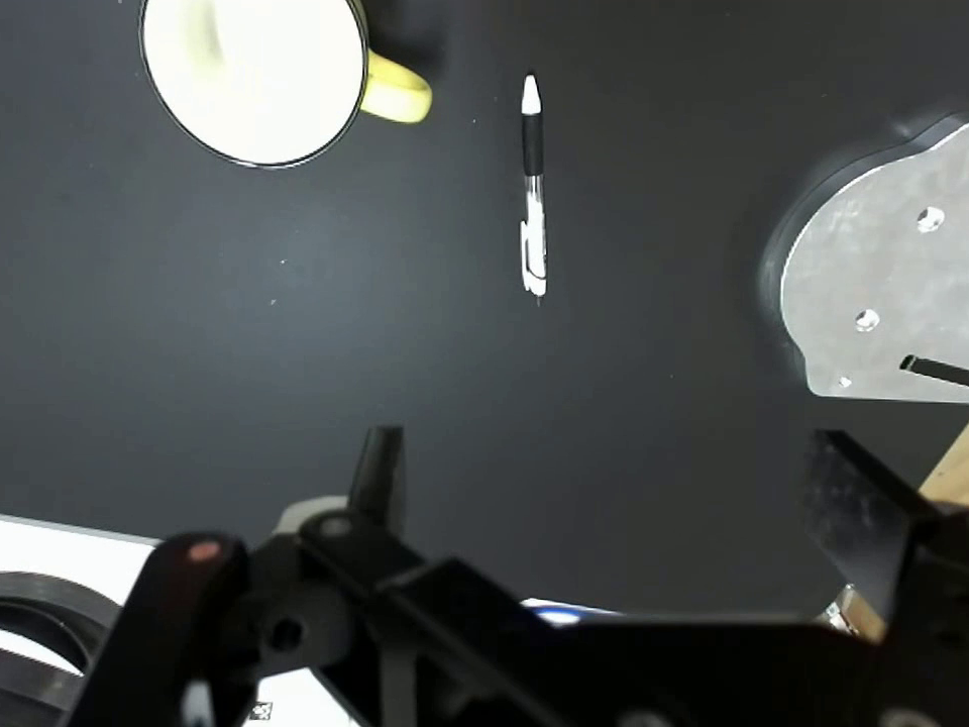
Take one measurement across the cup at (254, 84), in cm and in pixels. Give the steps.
Physical span: about 12.8 cm
Edges: (152, 84), (427, 84)
Span in the image = 427 - 152 = 275 px
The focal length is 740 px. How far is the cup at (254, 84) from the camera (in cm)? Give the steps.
Depth = focal length * physical span / span in the image = 740 * 12.8 / 275 = 34.4 cm
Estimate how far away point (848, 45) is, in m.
0.410
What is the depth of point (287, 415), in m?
0.512
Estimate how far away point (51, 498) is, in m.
0.538
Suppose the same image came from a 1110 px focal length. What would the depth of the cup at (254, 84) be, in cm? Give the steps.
Depth = focal length * physical span / span in the image = 1110 * 12.8 / 275 = 51.7 cm
